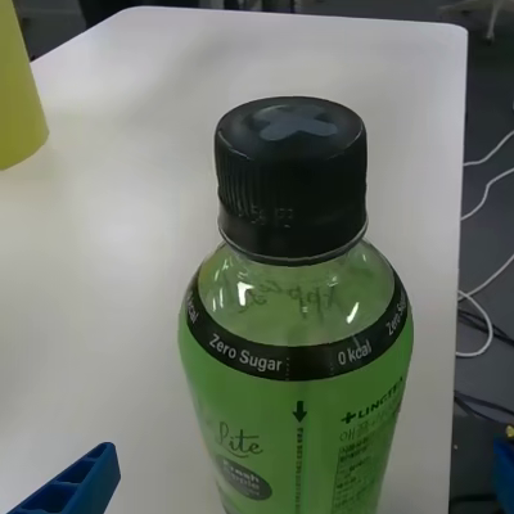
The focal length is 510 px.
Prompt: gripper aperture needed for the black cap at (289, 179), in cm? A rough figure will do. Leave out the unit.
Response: 3

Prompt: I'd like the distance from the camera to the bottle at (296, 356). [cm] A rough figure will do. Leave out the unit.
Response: 11

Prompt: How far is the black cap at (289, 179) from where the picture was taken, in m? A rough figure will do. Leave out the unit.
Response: 0.09

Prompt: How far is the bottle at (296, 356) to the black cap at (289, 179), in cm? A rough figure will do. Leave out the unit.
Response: 4

